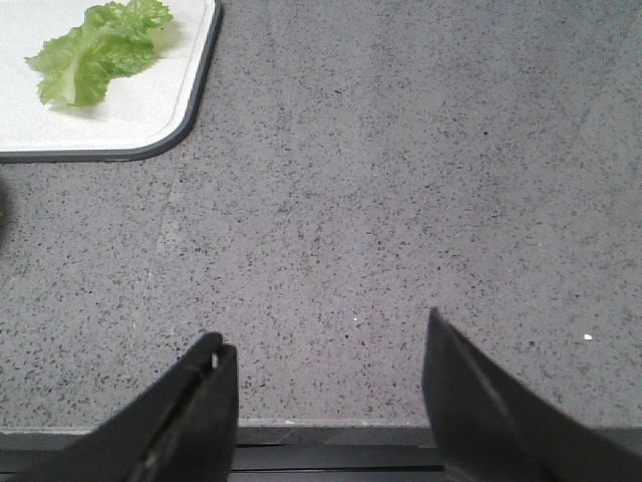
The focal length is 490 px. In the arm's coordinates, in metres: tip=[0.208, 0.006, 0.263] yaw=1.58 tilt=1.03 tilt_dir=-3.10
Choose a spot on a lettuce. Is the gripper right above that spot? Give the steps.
Lettuce: at (112, 45)
Where the gripper would land: below the picture
Offset right in the picture ~ -0.192 m
Offset up in the picture ~ 0.356 m
Picture right, in the arm's axes = (cos(yaw), sin(yaw)) = (cos(1.58), sin(1.58)) = (-0.009, 1.000)
Picture up, in the arm's axes = (-sin(yaw), cos(yaw)) = (-1.000, -0.009)
Move = offset right * picture right + offset up * picture up = -0.192 * (-0.009, 1.000) + 0.356 * (-1.000, -0.009) = (-0.354, -0.195) m
Goal = tip + move = (0.208, 0.006) + (-0.354, -0.195) = (-0.146, -0.189) m
Length of the move = sqrt((-0.354)**2 + (-0.195)**2) = 0.404 m
Lined up (within 0.02 m)? 0.404 >= 0.02, so no
